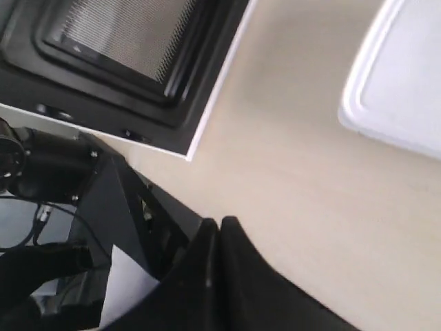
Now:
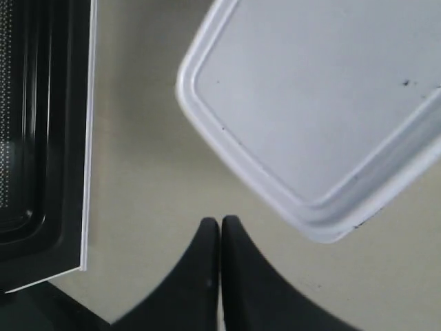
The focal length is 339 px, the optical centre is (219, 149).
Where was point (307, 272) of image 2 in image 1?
[416, 175]
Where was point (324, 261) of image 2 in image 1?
[436, 166]
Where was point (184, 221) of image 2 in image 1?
[298, 129]
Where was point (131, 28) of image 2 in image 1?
out of view
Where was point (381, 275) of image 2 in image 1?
out of view
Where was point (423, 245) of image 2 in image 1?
out of view
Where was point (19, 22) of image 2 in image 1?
out of view
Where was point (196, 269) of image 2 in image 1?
on the gripper
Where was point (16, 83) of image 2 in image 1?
out of view
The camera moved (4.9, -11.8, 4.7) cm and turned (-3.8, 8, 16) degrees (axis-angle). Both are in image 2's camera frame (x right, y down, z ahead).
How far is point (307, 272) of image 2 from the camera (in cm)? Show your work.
In image 1: (416, 175)
Lens distortion: small
With the camera's turn undone = (416, 175) rotated by (3.8, -8, -16) degrees = (354, 106)
Disparity in y = 106 - 272 = -166 px
Pixels from centre = 106 - 149 = -43 px
Depth = (focal length * move down - pixels from centre * move ahead) / disparity = (339 * (-11.8) - (-43) * 4.7) / (-166) = (-4000.2 - (-202.1)) / (-166) = -3798.1 / (-166) = 22.9 cm
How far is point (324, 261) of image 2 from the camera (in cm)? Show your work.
In image 1: (436, 166)
Lens distortion: small
With the camera's turn undone = (436, 166) rotated by (3.8, -8, -16) degrees = (369, 93)
Disparity in y = 93 - 261 = -168 px
Pixels from centre = 93 - 149 = -56 px
Depth = (focal length * move down - pixels from centre * move ahead) / disparity = (339 * (-11.8) - (-56) * 4.7) / (-168) = (-4000.2 - (-263.2)) / (-168) = -3737 / (-168) = 22.2 cm
